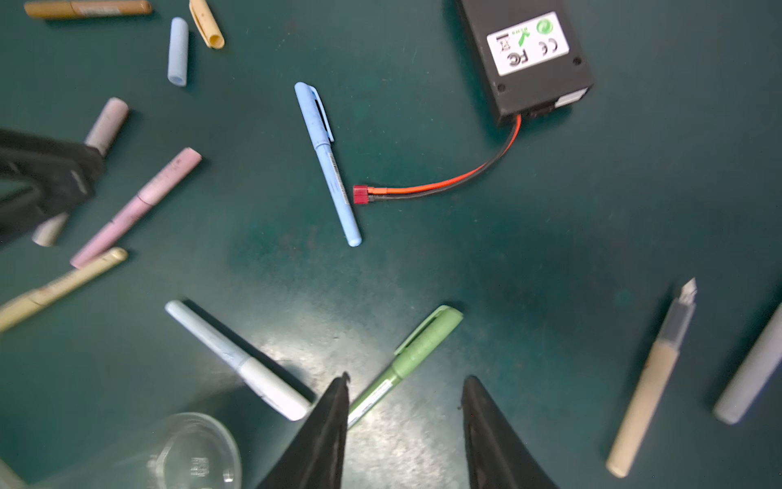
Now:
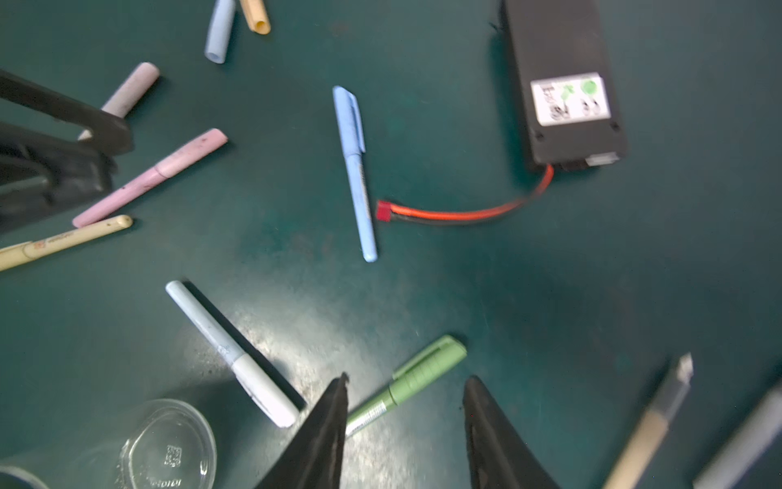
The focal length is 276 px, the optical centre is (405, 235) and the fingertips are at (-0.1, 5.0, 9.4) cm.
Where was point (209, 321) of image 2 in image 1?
[211, 332]
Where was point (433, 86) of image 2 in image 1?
[392, 62]
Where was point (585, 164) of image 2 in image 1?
[553, 106]
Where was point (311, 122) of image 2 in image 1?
[278, 123]
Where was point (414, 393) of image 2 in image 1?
[417, 364]
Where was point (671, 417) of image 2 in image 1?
[679, 342]
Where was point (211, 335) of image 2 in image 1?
[215, 345]
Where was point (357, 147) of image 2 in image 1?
[325, 137]
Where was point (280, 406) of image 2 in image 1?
[290, 401]
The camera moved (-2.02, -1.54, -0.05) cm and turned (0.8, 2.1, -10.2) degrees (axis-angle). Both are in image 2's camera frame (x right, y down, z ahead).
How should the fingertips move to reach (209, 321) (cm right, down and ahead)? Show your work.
Match in image 1: (211, 332)
Lens distortion: small
Without the rotation = (211, 332) rotated by (-0.8, -2.1, 10.2) degrees = (180, 301)
Disparity in x = 180 - 209 = -29 px
Pixels from centre = 180 - 405 = -225 px
Depth = (focal length * move right - pixels from centre * move ahead) / disparity = (276 * (-2.02) - (-225) * (-0.05)) / (-29) = (-557.52 - 11.25) / (-29) = -568.77 / (-29) = 19.6 cm
Right of the camera ~ -14.0 cm
Down from the camera ~ 5.8 cm
Offset = (right, down, depth) - fingertips = (-14.0, 5.8, 19.6) - (-0.1, 5.0, 9.4) = (-13.9, 0.8, 10.2) cm
Is that point where the fingertips would close? no
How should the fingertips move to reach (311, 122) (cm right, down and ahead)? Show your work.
Match in image 1: (278, 123)
Lens distortion: small
Without the rotation = (278, 123) rotated by (-0.8, -2.1, 10.2) degrees = (288, 104)
Disparity in x = 288 - 311 = -23 px
Pixels from centre = 288 - 405 = -117 px
Depth = (focal length * move right - pixels from centre * move ahead) / disparity = (276 * (-2.02) - (-117) * (-0.05)) / (-23) = (-557.52 - 5.85) / (-23) = -563.37 / (-23) = 24.5 cm
Right of the camera ~ -8.4 cm
Down from the camera ~ -9.5 cm
Offset = (right, down, depth) - fingertips = (-8.4, -9.5, 24.5) - (-0.1, 5.0, 9.4) = (-8.3, -14.5, 15.1) cm
Is that point where the fingertips would close? no
